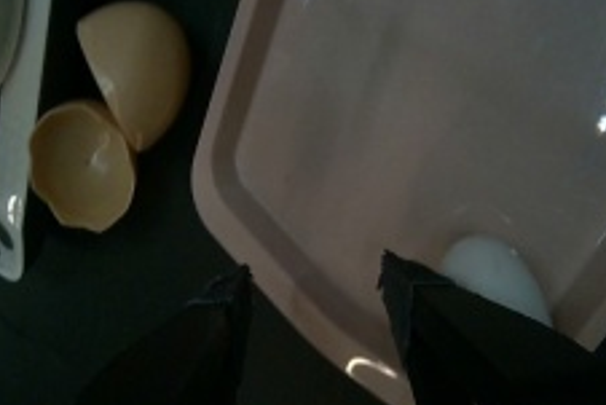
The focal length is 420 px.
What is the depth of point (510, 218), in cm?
13.9
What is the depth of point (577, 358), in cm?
7.8
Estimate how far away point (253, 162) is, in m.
0.173
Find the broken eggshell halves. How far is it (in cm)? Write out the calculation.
Location: (92, 108)
Edges: (30, 166), (135, 166)
Size in pixels = 135 - 30 = 105 px
Physical size ~ 4.4 cm
Distance = focal length * physical size / size in pixels = 420 * 4.4 / 105 = 17.6 cm
